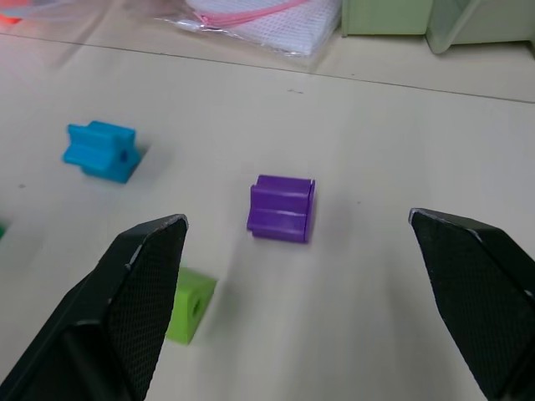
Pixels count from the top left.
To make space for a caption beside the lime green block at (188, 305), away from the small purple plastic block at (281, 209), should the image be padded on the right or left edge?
Left
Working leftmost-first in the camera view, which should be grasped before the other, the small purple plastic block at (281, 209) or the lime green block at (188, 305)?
The lime green block
